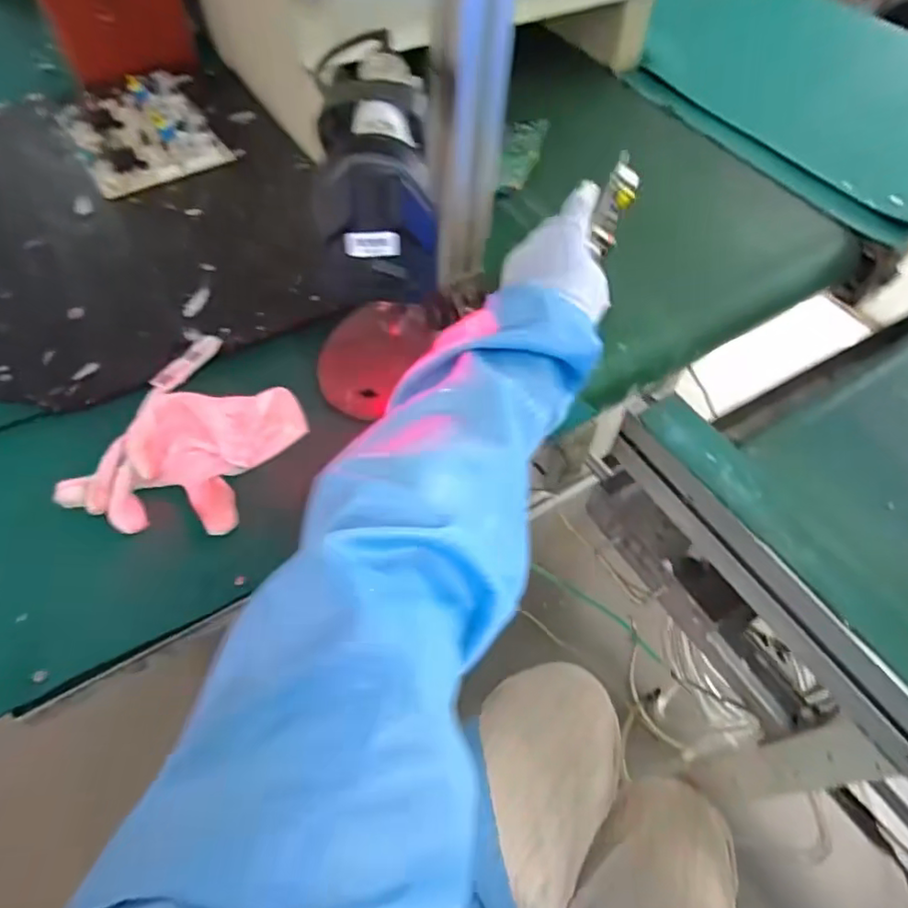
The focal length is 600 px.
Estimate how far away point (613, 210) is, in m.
0.50
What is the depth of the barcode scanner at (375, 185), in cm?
35.1
